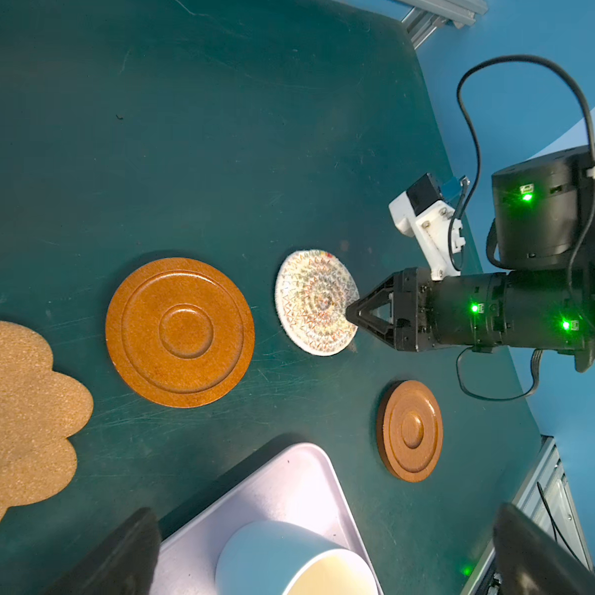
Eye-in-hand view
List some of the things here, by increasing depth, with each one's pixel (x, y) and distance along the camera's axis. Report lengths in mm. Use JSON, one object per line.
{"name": "light blue cup", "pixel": [265, 557], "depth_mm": 212}
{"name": "flower-shaped cork mat", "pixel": [179, 333], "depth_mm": 258}
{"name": "white tray", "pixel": [300, 486], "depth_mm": 301}
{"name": "flower-shaped cork mat", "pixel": [314, 290], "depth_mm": 334}
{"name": "flower-shaped cork mat", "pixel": [410, 432], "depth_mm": 397}

